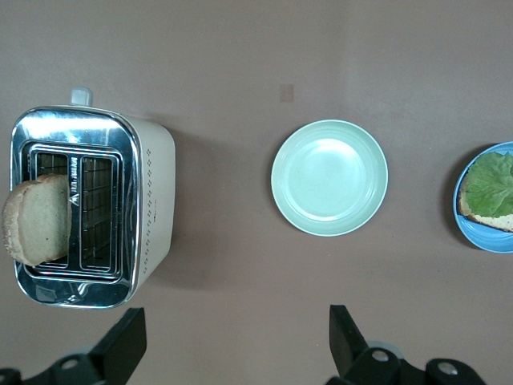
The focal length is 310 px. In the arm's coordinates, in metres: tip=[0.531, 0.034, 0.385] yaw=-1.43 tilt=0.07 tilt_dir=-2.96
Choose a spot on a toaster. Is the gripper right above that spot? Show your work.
Toaster: at (115, 156)
Going straight down, the gripper lands at: (252, 195)
Gap right in the picture ~ -0.155 m
Gap up in the picture ~ 0.078 m
Picture right, in the arm's axes = (cos(yaw), sin(yaw)) = (cos(-1.43), sin(-1.43)) = (0.140, -0.990)
Picture up, in the arm's axes = (-sin(yaw), cos(yaw)) = (0.990, 0.140)
Move = gap right * picture right + gap up * picture up = -0.155 * (0.140, -0.990) + 0.078 * (0.990, 0.140) = (0.056, 0.164) m
Goal = tip + move = (0.531, 0.034) + (0.056, 0.164) = (0.587, 0.198) m
Length of the move = sqrt(0.056**2 + 0.164**2) = 0.173 m
Lined up (within 0.02 m)? 0.173 >= 0.02, so no
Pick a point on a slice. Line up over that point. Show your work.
Slice: at (36, 214)
Going straight down, the gripper lands at: (252, 195)
Gap right in the picture ~ -0.240 m
Gap up in the picture ~ 0.018 m (measured parallel to the ground, though from here the point appears below the landing spot)
Picture right, in the arm's axes = (cos(yaw), sin(yaw)) = (cos(-1.43), sin(-1.43)) = (0.140, -0.990)
Picture up, in the arm's axes = (-sin(yaw), cos(yaw)) = (0.990, 0.140)
Move = gap right * picture right + gap up * picture up = -0.240 * (0.140, -0.990) + 0.018 * (0.990, 0.140) = (-0.016, 0.240) m
Goal = tip + move = (0.531, 0.034) + (-0.016, 0.240) = (0.515, 0.274) m
Length of the move = sqrt((-0.016)**2 + 0.240**2) = 0.241 m
Lined up already (within 0.02 m)? 0.241 >= 0.02, so no
